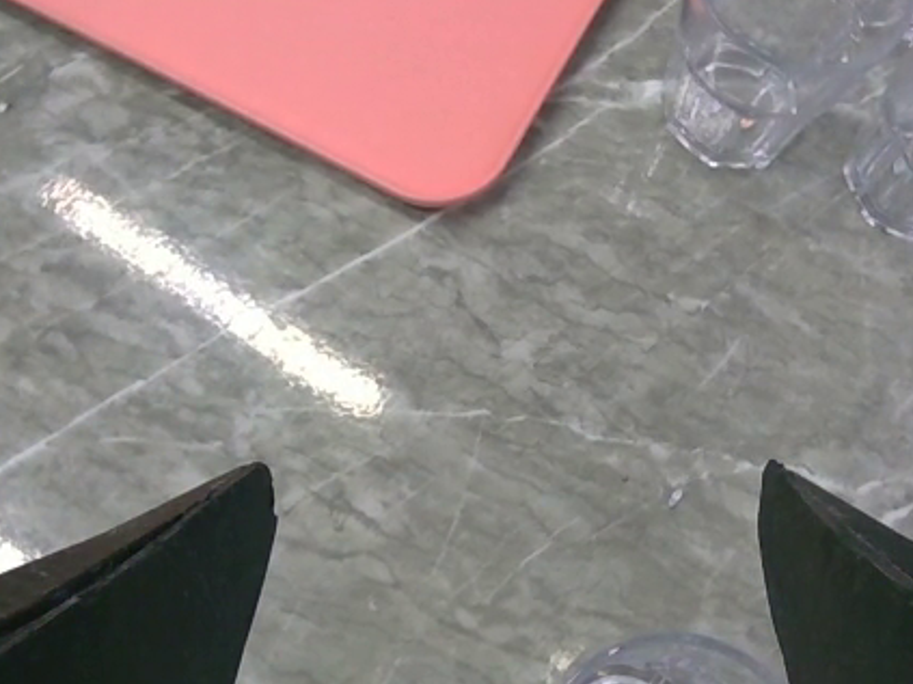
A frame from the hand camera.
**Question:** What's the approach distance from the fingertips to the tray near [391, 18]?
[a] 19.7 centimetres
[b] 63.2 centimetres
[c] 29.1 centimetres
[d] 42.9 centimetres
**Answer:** [c]

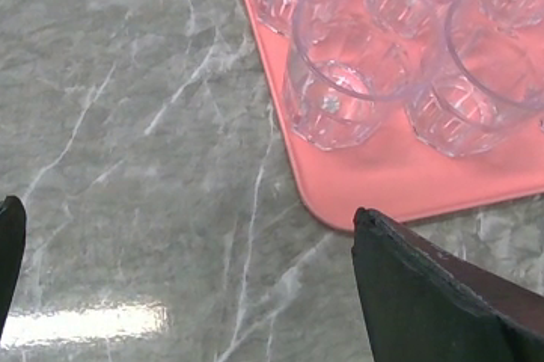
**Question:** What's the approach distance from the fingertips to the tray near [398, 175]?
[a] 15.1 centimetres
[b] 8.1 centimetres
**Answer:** [a]

